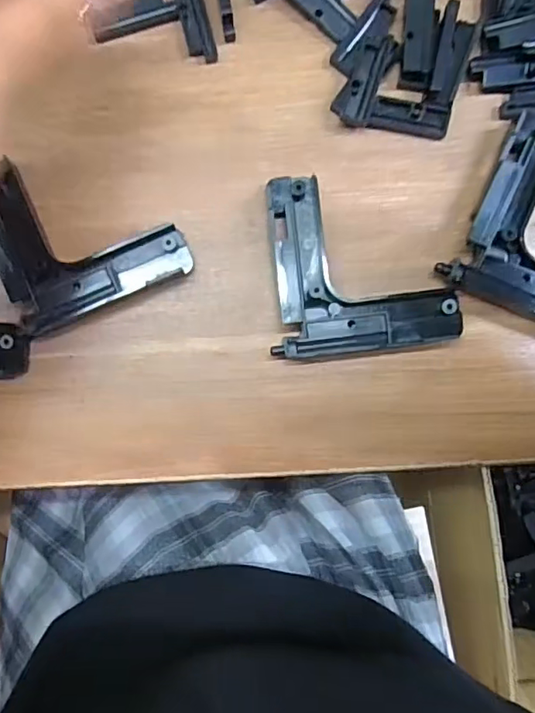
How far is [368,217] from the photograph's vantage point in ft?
0.790

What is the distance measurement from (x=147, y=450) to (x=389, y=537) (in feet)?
0.801

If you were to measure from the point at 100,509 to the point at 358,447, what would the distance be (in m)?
0.232

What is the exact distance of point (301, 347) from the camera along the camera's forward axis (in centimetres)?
22.4

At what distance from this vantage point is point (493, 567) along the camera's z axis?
1.712 feet

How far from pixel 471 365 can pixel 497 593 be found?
0.387 m

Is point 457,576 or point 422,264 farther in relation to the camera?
point 457,576

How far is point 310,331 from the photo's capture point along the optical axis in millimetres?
224

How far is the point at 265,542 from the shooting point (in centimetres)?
34.4

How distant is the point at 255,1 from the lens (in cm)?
24.1

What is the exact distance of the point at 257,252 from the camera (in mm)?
237

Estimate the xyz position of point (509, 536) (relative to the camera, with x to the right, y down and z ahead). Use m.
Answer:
(0.340, 0.254, 0.771)

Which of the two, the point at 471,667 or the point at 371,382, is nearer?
the point at 371,382

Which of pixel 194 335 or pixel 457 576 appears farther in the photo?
pixel 457 576

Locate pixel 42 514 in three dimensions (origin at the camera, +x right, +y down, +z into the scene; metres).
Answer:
(-0.188, 0.132, 0.432)

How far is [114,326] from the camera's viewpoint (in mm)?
235

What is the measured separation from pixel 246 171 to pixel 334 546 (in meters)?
0.251

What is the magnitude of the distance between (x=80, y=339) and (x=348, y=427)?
122 mm

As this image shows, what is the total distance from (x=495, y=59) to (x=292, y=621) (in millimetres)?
261

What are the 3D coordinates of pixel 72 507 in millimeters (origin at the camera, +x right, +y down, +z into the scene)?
(-154, 119, 410)

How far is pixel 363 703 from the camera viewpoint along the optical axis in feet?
0.663
